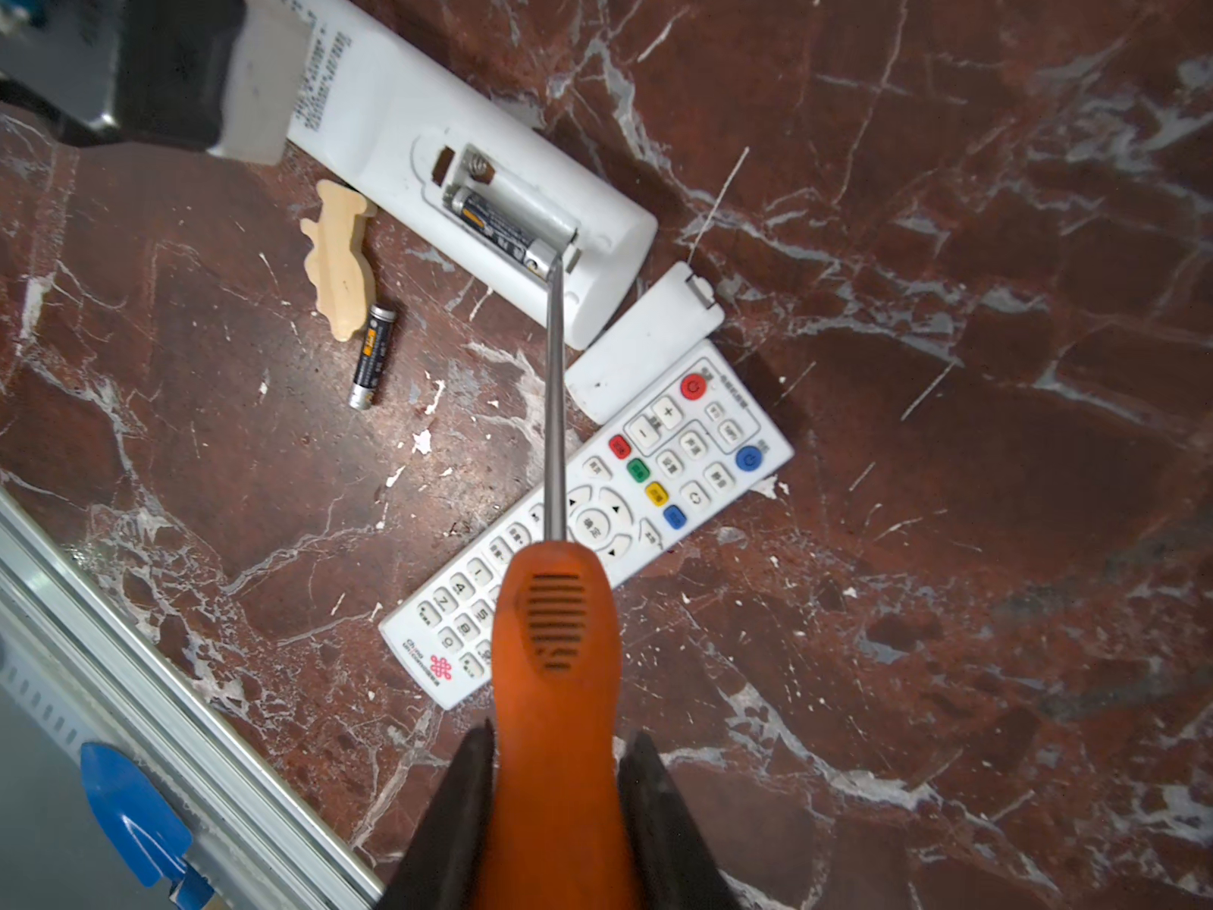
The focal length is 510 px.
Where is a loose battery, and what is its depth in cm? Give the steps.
Pixel: (372, 359)
Opposite edges: (359, 409), (384, 308)
Span in the image = √((384 − 359)² + (409 − 308)²) = 104 px
Physical span ≈ 4.2 cm
Distance from the camera = focal length × physical span / span in the image = 510 × 4.2 / 104 = 20.6 cm
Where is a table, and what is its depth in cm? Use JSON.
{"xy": [945, 395], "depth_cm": 17.4}
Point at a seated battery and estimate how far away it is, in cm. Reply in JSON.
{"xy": [499, 228], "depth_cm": 17.7}
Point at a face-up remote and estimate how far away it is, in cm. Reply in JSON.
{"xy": [692, 465], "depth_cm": 18.4}
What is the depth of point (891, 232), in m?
0.17
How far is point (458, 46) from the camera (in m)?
0.18
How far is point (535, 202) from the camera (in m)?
0.17
